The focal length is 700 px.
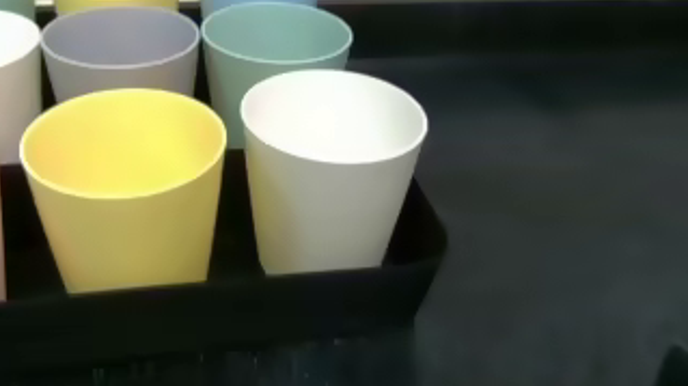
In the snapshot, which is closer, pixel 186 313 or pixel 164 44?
pixel 186 313

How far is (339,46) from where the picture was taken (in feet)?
1.186

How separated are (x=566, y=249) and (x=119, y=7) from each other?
261mm

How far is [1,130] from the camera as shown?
31.5cm

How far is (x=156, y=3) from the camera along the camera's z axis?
0.388 metres

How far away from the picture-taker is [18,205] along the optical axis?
30.7cm

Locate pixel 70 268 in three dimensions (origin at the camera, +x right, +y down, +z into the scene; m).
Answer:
(-0.100, 0.027, 0.248)

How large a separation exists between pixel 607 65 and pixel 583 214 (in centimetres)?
23.1

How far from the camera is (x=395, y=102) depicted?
0.297 meters

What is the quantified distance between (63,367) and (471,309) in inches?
6.88

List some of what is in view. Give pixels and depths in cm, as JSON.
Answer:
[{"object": "black tray", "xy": [149, 318], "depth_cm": 25.6}]

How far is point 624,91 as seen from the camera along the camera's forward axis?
54.4 cm

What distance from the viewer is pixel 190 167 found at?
28.0 centimetres

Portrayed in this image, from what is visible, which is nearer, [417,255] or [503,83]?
[417,255]

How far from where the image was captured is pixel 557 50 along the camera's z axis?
572mm

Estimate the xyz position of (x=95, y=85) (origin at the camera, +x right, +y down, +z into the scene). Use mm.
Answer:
(-112, -49, 304)

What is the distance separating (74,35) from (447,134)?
0.237m

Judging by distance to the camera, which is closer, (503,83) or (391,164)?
(391,164)
